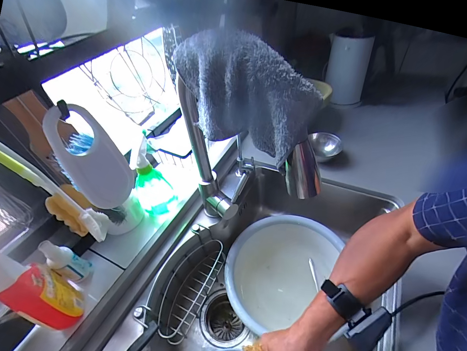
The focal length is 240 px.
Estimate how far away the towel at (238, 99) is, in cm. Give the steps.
Edge pixels: (180, 43), (299, 143)
Physical size ≈ 20.7 cm
Apparent size = √((299 - 180)² + (143 - 43)²) = 155 px
Distance from the camera = focal length × physical size / apparent size = 240 × 20.7 / 155 = 32.1 cm
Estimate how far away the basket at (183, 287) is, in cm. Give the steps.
Edge pixels: (210, 229), (131, 350)
Physical size ≈ 34.3 cm
Apparent size = √((210 - 131)² + (350 - 229)²) = 145 px
Distance from the camera = focal length × physical size / apparent size = 240 × 34.3 / 145 = 56.8 cm
